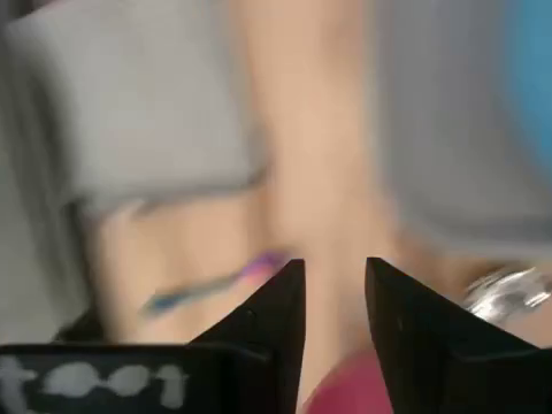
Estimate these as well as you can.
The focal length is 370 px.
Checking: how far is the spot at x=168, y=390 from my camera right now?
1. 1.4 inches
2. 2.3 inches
1.
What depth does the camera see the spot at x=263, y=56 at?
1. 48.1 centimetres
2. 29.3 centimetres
2.
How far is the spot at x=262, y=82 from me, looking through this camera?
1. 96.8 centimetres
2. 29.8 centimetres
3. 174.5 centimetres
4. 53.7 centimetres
2.
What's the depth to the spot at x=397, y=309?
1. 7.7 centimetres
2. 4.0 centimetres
1.
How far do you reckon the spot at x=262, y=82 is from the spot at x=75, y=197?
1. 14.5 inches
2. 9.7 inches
2.
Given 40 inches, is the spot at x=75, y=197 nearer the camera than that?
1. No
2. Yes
2.
